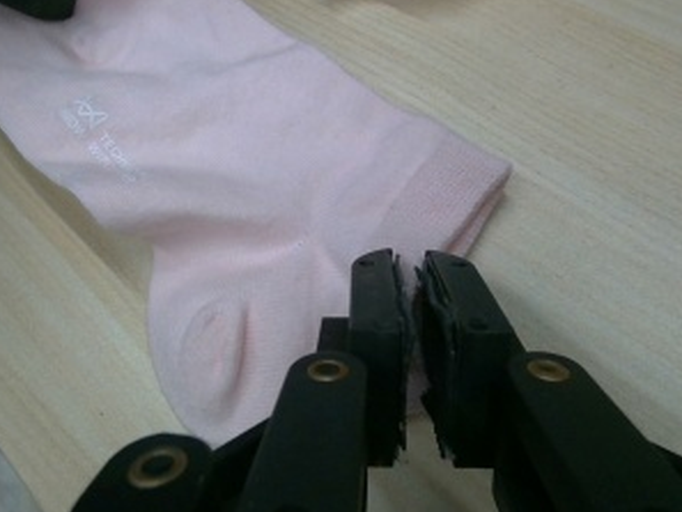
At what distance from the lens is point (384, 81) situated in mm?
143

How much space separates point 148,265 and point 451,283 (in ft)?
0.295

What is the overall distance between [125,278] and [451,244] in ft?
0.299

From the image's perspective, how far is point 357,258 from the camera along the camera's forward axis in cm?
10.0

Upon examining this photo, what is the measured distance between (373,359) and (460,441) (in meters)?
0.018

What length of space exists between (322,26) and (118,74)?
6.3cm

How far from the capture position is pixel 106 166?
127 millimetres

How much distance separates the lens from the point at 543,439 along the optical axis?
0.056 m

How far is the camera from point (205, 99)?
5.17 inches

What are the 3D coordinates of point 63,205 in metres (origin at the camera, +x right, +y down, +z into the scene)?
(-0.083, -0.015, 0.153)

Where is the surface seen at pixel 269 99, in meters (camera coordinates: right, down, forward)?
(-0.018, -0.040, 0.128)

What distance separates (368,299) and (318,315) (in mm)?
19

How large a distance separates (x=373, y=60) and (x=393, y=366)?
101 mm

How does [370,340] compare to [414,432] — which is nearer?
[370,340]

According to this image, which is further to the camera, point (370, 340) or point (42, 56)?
point (42, 56)

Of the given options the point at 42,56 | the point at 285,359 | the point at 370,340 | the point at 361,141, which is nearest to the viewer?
the point at 370,340

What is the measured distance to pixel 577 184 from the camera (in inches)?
4.68

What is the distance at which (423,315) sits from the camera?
90 millimetres

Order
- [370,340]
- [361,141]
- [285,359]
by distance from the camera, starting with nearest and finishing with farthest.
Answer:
[370,340], [285,359], [361,141]

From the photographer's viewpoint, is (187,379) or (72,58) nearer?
(187,379)

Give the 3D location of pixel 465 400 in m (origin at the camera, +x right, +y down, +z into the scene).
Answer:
(0.018, 0.021, 0.073)

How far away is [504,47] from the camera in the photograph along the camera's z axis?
0.137m

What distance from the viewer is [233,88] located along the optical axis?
131mm
